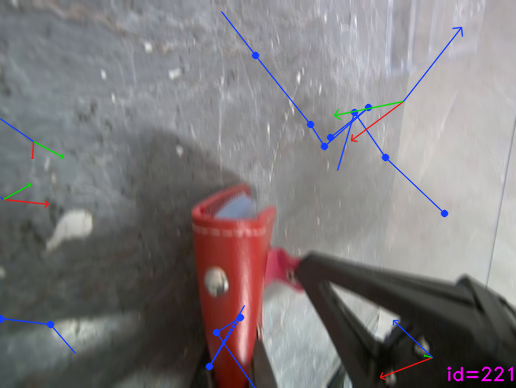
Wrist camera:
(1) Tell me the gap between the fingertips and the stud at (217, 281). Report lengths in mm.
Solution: Approx. 44mm
